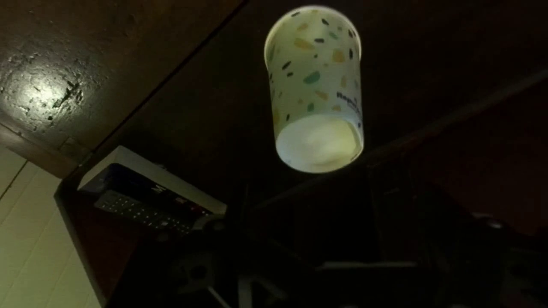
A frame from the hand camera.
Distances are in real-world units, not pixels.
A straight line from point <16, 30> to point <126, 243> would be 31.2 cm long.
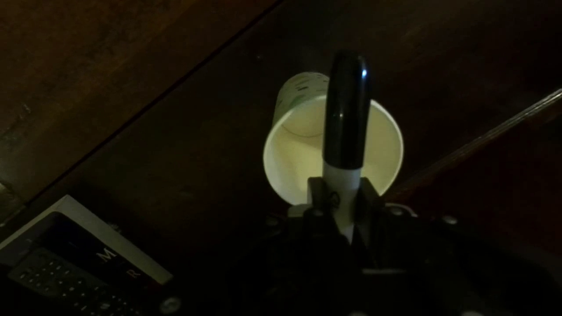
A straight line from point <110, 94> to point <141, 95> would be 2.7 cm long.
